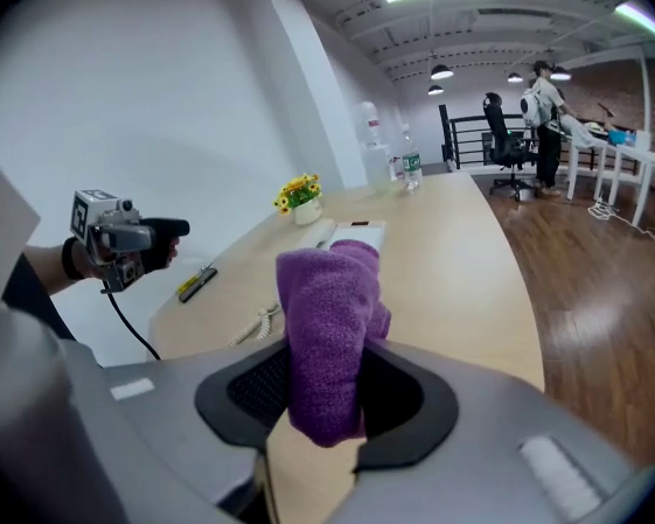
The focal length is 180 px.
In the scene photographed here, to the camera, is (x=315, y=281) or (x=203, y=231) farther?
(x=203, y=231)

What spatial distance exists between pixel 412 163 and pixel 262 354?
2.307 ft

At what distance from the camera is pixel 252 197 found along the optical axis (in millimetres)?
918

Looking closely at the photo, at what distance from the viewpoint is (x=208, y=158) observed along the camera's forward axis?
0.689m

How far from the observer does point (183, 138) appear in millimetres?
573

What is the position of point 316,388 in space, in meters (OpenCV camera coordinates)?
(-0.005, 0.062, 0.077)

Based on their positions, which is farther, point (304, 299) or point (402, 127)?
point (402, 127)

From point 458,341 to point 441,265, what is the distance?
14.2cm

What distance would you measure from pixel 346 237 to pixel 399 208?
0.269 meters

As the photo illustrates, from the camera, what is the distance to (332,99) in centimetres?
105.8

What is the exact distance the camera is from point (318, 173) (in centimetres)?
124.9

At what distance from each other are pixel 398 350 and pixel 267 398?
6.8 cm

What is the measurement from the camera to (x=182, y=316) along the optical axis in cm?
44.2

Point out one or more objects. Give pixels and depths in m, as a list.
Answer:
- purple cloth [328, 321]: 0.086 m

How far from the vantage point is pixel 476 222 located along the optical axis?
1.049ft

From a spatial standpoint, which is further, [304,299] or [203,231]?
[203,231]

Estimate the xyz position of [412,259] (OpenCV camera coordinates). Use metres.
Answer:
(0.162, -0.004, 0.316)

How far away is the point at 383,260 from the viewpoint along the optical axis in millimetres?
343
